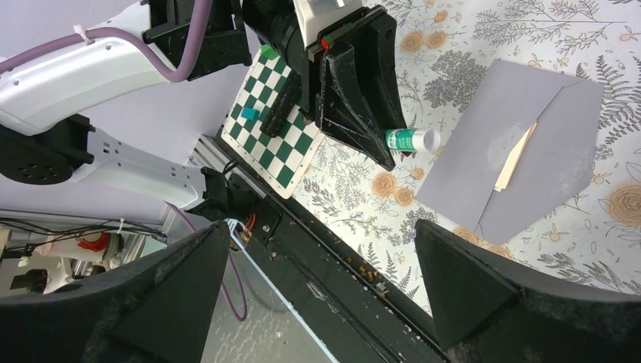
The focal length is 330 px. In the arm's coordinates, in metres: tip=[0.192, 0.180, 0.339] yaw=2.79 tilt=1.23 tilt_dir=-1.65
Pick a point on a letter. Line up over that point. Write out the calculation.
Letter: pixel (515, 156)
Going straight down, the gripper lands at: (491, 254)
Offset right in the picture ≈ 0.043 m
Offset up in the picture ≈ 0.117 m
Picture right, in the arm's axes = (cos(yaw), sin(yaw)) = (cos(2.79), sin(2.79)) = (-0.939, 0.344)
Picture up, in the arm's axes = (-sin(yaw), cos(yaw)) = (-0.344, -0.939)
Move = offset right · picture right + offset up · picture up = 0.043 · (-0.939, 0.344) + 0.117 · (-0.344, -0.939) = (-0.081, -0.095) m
Target = tip + move = (0.192, 0.180) + (-0.081, -0.095) = (0.111, 0.085) m
Distance to move = √((-0.081)² + (-0.095)²) = 0.125 m
Lined up before moving (within 0.02 m)? 0.125 ≥ 0.02, so no
